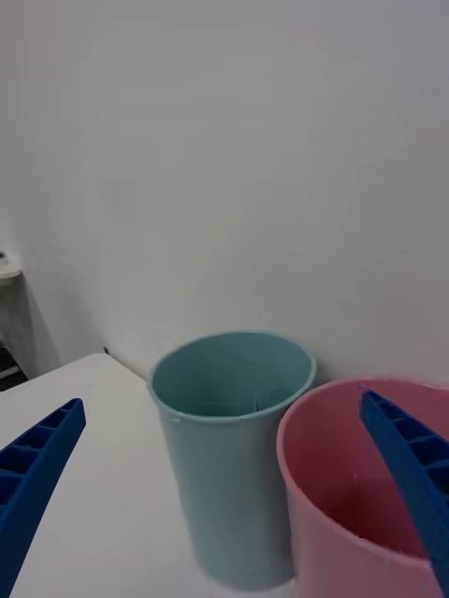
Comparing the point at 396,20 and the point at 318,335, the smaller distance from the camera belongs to the point at 396,20.
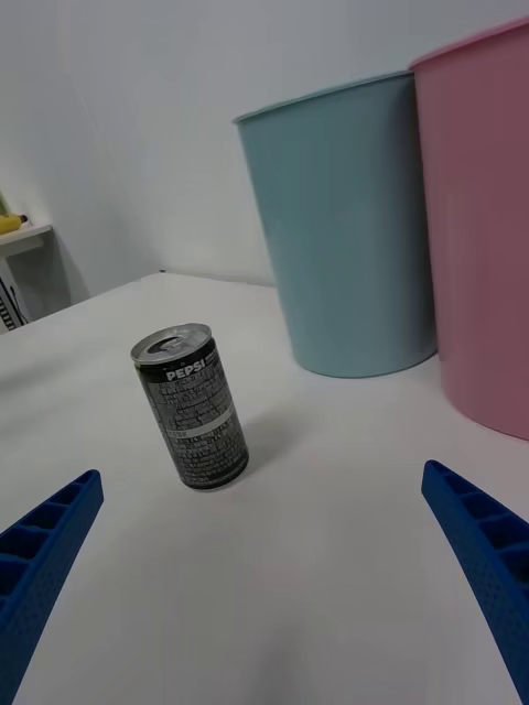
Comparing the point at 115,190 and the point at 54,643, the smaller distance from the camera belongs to the point at 54,643.
